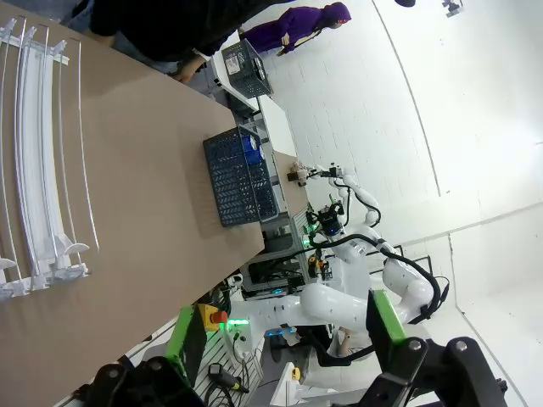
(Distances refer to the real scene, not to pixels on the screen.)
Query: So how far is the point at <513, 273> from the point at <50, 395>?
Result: 4.49 meters
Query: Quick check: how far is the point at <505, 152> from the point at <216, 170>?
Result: 3.73 meters
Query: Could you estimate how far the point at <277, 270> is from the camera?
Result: 2.91 meters
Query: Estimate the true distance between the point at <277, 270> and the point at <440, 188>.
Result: 2.16 meters
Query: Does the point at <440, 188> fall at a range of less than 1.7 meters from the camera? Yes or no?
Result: No
